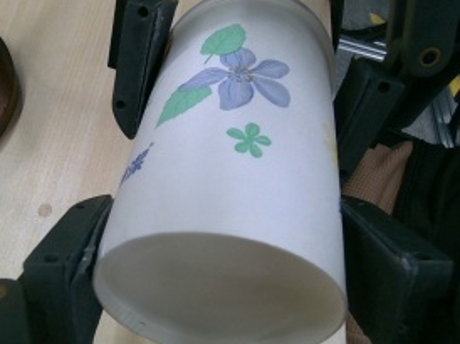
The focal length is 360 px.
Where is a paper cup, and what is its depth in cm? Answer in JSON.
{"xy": [220, 279], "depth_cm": 6.3}
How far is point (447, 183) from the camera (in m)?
0.280
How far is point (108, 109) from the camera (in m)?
0.193
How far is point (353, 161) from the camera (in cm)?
10.6
